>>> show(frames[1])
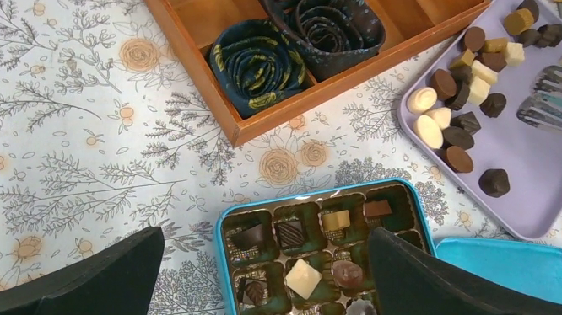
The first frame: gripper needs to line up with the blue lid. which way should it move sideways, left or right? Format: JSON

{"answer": "right"}

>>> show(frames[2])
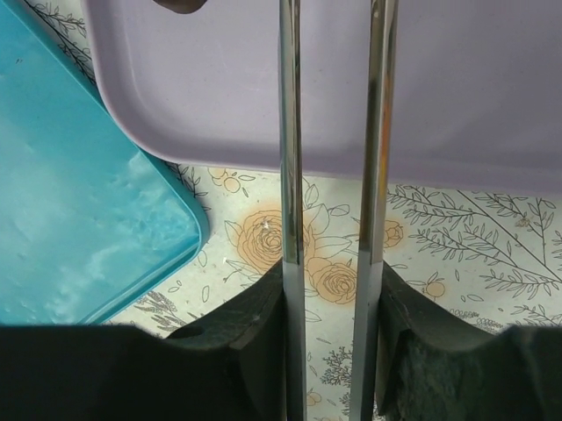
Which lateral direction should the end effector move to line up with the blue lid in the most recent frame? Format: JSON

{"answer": "left"}

